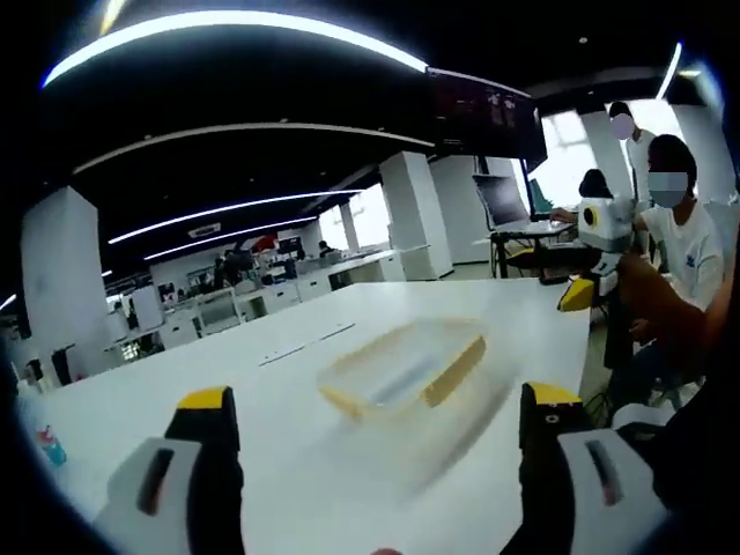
Prompt: At what distance from the camera does the long yellow latch at pixel (453, 370) appear?
Response: Roughly 22.1 centimetres.

Prompt: At what distance from the camera does point (464, 102) appear?
Response: Roughly 71.0 centimetres.

Prompt: If I'm looking through this camera, how far away is the white table at pixel (289, 439)?
Response: Roughly 25.1 centimetres.

Prompt: distance from camera to point (406, 208)?
Response: Roughly 450.9 centimetres.

Prompt: Camera distance of point (380, 192)?
Response: Roughly 551.0 centimetres.

